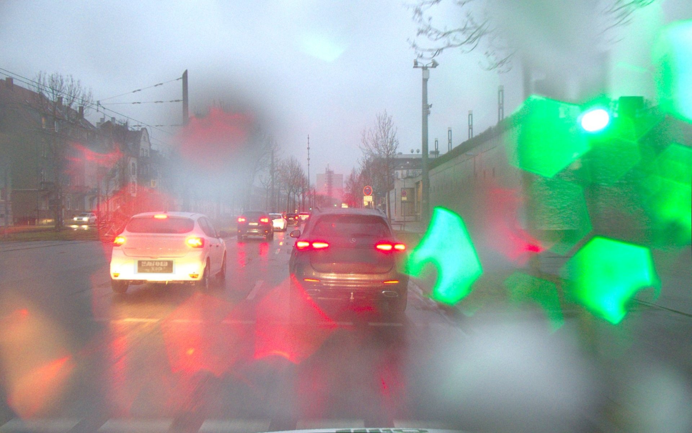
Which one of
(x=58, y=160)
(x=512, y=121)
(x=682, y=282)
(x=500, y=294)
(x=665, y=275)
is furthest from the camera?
(x=58, y=160)

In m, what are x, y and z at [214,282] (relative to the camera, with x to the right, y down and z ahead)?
(-2.44, 1.18, 10.38)

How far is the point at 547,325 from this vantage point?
795 centimetres

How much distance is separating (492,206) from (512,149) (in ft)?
17.6

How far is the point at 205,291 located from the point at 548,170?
23188 mm

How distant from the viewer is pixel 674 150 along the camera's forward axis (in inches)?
1169

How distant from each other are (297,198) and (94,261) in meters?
4.15

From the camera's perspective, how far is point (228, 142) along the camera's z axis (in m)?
38.8

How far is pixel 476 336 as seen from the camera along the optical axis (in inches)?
313

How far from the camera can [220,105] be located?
4094 cm

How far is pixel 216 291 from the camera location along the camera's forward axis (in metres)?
10.3

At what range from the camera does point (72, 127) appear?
41.1 m

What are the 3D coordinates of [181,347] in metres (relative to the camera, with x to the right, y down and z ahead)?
(-2.94, 2.21, 10.03)

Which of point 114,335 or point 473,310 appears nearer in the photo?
point 473,310

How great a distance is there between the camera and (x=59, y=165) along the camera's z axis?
40655 millimetres

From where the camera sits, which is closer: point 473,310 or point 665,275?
point 473,310

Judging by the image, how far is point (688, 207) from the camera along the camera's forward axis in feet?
97.3

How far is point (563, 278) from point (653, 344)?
5.22 meters

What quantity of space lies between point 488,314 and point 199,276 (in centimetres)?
504

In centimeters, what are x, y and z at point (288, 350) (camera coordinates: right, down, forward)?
(-88, 181, 801)

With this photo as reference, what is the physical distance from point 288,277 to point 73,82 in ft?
126

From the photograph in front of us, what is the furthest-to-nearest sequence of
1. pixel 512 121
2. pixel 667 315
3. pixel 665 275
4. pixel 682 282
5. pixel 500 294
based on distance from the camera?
pixel 512 121
pixel 665 275
pixel 682 282
pixel 500 294
pixel 667 315

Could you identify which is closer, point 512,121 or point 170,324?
point 170,324
